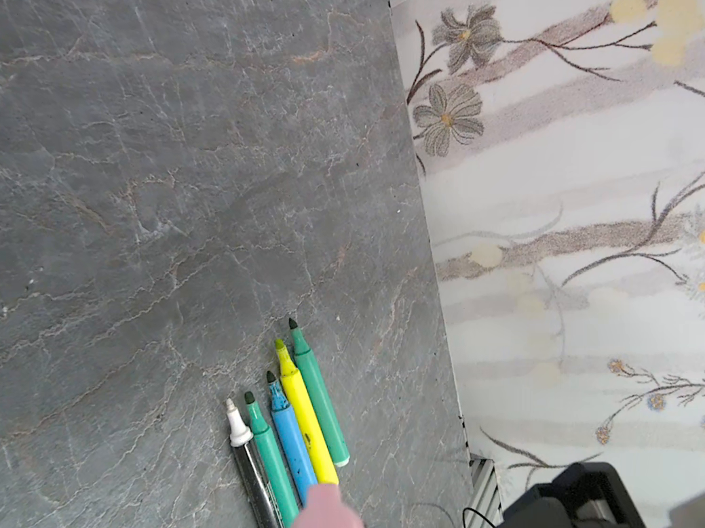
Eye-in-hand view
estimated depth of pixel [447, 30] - 700 mm
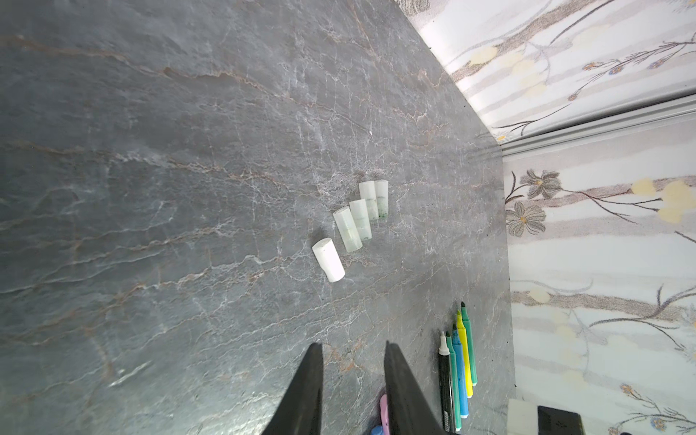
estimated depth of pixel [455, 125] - 453 mm
